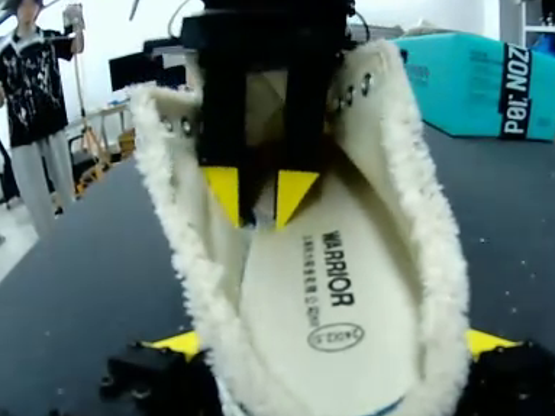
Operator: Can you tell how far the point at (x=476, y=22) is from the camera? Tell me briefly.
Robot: About 104.3 inches from the camera.
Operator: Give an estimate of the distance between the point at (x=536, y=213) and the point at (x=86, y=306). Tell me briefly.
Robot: Roughly 12.1 inches.
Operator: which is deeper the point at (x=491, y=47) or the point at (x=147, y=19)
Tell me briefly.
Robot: Farther: the point at (x=147, y=19)
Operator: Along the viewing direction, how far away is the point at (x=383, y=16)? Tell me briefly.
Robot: Close to 108.0 inches.
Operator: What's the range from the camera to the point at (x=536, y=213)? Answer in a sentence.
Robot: The point at (x=536, y=213) sits about 6.6 inches away.
